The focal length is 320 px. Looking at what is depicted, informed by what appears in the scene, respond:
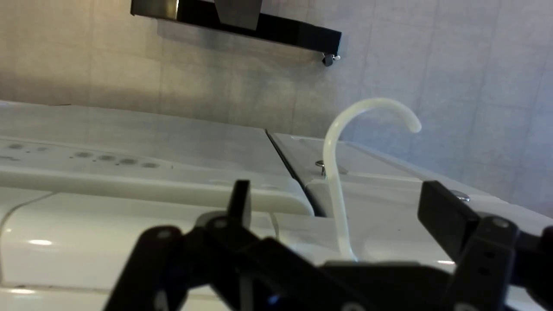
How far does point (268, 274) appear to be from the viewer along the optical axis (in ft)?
0.274

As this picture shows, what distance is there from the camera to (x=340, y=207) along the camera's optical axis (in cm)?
18.1

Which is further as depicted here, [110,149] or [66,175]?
[110,149]

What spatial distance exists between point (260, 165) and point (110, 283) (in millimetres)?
228

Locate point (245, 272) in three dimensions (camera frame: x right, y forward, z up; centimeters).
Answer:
(-1.0, 9.3, -3.5)

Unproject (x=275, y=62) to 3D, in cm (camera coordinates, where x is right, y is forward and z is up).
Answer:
(-0.7, 110.9, 32.5)

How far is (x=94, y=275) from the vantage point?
0.190 meters

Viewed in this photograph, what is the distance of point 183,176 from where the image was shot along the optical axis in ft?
0.919

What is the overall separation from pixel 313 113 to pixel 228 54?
0.363 metres

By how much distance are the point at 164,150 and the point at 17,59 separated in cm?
99.3

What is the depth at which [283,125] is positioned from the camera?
1.151 meters

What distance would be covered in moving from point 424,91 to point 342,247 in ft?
3.752

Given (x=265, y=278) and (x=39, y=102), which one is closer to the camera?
(x=265, y=278)

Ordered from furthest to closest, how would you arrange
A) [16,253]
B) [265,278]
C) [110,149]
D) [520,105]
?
[520,105]
[110,149]
[16,253]
[265,278]

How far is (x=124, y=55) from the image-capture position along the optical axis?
1056 millimetres

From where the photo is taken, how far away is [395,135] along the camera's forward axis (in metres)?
1.198

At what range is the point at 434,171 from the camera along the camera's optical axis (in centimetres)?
124.0

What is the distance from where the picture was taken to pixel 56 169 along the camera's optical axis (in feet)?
0.833

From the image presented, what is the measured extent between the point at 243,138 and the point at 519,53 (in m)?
1.155

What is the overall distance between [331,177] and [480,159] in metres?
1.326

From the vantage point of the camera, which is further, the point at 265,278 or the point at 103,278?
the point at 103,278

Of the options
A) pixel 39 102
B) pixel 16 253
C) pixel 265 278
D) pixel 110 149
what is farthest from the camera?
pixel 39 102

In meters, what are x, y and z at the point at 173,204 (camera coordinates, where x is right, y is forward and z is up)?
(-0.072, 0.221, -0.034)
